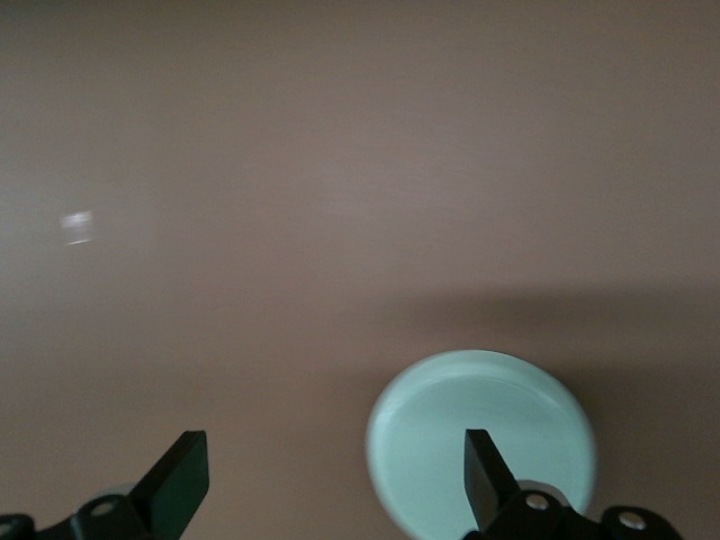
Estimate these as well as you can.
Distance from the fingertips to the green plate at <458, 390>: 8 inches.
